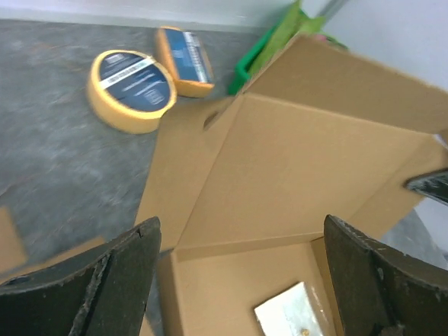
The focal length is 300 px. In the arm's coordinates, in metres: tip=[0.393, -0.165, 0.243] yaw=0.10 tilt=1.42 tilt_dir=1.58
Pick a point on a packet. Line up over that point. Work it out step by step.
Packet: pixel (297, 323)
Spot straight below the gripper: (132, 295)
Error right in the image ≈ 0.232 m
Error up in the image ≈ -0.019 m
Image right, in the arm's axes = (cos(yaw), sin(yaw)) = (cos(0.10), sin(0.10)) = (0.995, 0.100)
Image up, in the arm's axes = (-sin(yaw), cos(yaw)) = (-0.100, 0.995)
Move = error right × image right + error up × image up = 0.232 × (0.995, 0.100) + (-0.019) × (-0.100, 0.995) = (0.233, 0.004) m
Goal = tip + move = (0.393, -0.165) + (0.233, 0.004) = (0.626, -0.161) m
Distance to move = √(0.233² + 0.004²) = 0.233 m
Lined up before the move (within 0.02 m)? 0.233 ≥ 0.02, so no
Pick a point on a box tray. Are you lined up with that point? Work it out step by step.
Box tray: pixel (225, 283)
Spot straight below the gripper: (132, 295)
Error right in the image ≈ 0.115 m
Error up in the image ≈ 0.026 m
Image right, in the arm's axes = (cos(yaw), sin(yaw)) = (cos(0.10), sin(0.10)) = (0.995, 0.100)
Image up, in the arm's axes = (-sin(yaw), cos(yaw)) = (-0.100, 0.995)
Move = error right × image right + error up × image up = 0.115 × (0.995, 0.100) + 0.026 × (-0.100, 0.995) = (0.112, 0.037) m
Goal = tip + move = (0.393, -0.165) + (0.112, 0.037) = (0.505, -0.128) m
Distance to move = √(0.112² + 0.037²) = 0.118 m
Lined up (within 0.02 m)? 0.118 ≥ 0.02, so no
